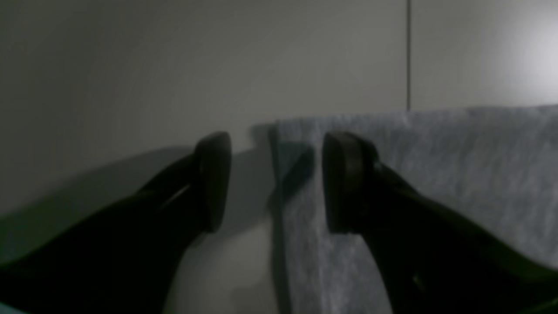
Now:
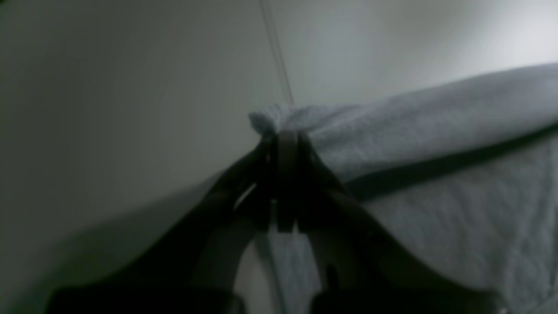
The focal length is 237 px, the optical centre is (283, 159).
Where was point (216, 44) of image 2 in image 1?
[319, 35]
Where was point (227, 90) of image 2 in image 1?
[326, 119]
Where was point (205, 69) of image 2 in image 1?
[298, 78]
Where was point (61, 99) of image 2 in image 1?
[90, 99]
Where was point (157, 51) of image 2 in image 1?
[227, 36]
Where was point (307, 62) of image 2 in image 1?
[455, 87]
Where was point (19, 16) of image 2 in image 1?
out of view
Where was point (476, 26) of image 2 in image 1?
out of view
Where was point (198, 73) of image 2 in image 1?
[287, 83]
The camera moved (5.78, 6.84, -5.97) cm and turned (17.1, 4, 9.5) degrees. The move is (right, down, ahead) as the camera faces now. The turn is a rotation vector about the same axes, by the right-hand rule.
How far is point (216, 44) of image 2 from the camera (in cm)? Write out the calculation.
In image 1: (319, 35)
Lens distortion: small
With the camera's turn undone = (319, 35) rotated by (-17.1, -4, -9.5) degrees = (286, 113)
Shift in x = 286 − 216 = 70 px
Pixels from centre = 286 − 283 = 3 px
Depth = (focal length × move right − pixels from centre × move ahead) / shift = (237 × 5.78 − 3 × (-5.97)) / 70 = (1369.86 − (-17.91)) / 70 = 1387.77 / 70 = 19.8 cm
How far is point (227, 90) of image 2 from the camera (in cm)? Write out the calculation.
In image 1: (326, 119)
Lens distortion: small
With the camera's turn undone = (326, 119) rotated by (-17.1, -4, -9.5) degrees = (308, 185)
Shift in y = 185 − 90 = 95 px
Pixels from centre = 185 − 159 = 26 px
Depth = (focal length × move down − pixels from centre × move ahead) / shift = (237 × 6.84 − 26 × (-5.97)) / 95 = (1621.08 − (-155.22)) / 95 = 1776.3 / 95 = 18.7 cm
